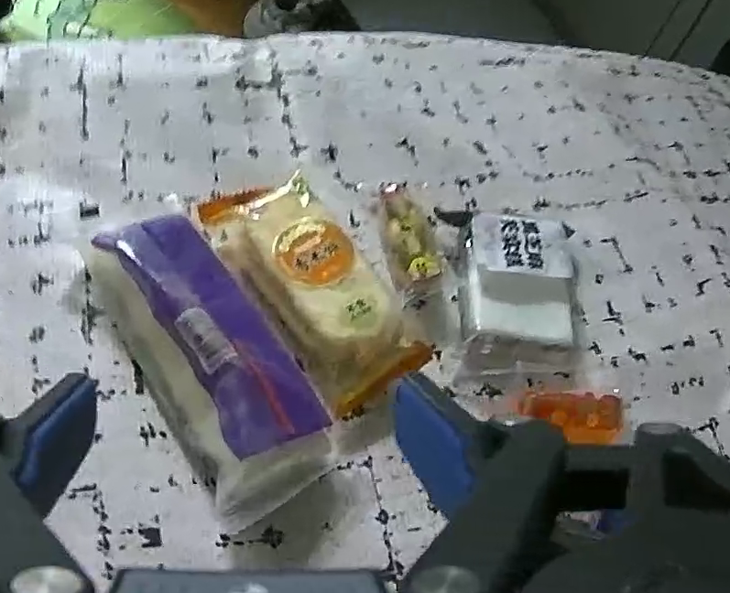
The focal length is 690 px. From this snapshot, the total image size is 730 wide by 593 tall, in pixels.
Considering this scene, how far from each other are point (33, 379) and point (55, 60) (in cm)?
16.8

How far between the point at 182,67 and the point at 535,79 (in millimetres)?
207

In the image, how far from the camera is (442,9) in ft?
4.023

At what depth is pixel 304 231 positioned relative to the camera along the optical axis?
0.888ft

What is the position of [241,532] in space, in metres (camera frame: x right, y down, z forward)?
(-0.040, 0.083, 0.225)

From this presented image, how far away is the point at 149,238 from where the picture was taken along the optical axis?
24.3 cm

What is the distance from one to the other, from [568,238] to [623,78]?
178 millimetres

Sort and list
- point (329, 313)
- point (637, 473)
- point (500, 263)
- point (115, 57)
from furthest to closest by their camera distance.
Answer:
point (115, 57) → point (500, 263) → point (329, 313) → point (637, 473)

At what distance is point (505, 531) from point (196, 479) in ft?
0.574

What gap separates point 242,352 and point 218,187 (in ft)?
0.336

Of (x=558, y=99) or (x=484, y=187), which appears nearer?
(x=484, y=187)

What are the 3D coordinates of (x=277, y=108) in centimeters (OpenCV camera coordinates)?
(-4.2, -9.3, 32.5)

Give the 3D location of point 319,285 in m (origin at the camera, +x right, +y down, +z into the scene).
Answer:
(-0.017, -0.004, 0.260)

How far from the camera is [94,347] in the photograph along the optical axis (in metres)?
0.240

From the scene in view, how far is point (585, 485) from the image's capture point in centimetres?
9.4

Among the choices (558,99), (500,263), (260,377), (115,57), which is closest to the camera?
(260,377)

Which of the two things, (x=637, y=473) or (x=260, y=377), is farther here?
(x=260, y=377)

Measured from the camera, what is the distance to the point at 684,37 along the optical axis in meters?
1.035

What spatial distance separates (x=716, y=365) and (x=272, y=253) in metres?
0.231

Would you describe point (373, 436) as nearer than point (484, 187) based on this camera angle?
Yes

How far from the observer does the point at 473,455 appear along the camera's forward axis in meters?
0.103

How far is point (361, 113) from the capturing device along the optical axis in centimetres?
33.8

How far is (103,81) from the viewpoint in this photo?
30.0 cm
